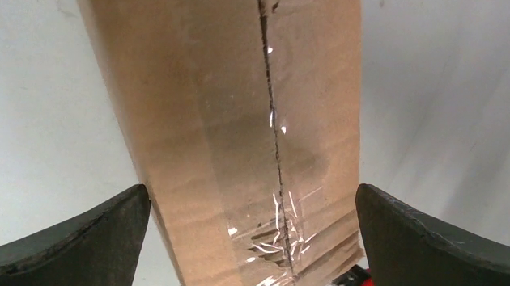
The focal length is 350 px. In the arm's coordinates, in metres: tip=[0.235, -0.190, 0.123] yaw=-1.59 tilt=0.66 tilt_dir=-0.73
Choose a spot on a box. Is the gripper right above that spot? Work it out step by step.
Box: at (220, 119)
Where the gripper would land: (246, 187)
Offset right in the image ≈ -0.012 m
Offset up in the image ≈ 0.033 m
Image right, in the arm's axes = (cos(yaw), sin(yaw)) = (cos(-1.59), sin(-1.59)) = (-0.019, -1.000)
Image up, in the arm's axes = (-sin(yaw), cos(yaw)) = (1.000, -0.019)
Move = offset right · image right + offset up · image up = -0.012 · (-0.019, -1.000) + 0.033 · (1.000, -0.019) = (0.033, 0.011) m
Target = tip + move = (0.235, -0.190) + (0.033, 0.011) = (0.268, -0.179) m
Distance to move = √(0.033² + 0.011²) = 0.035 m
Lined up (within 0.02 m)? 0.035 ≥ 0.02, so no
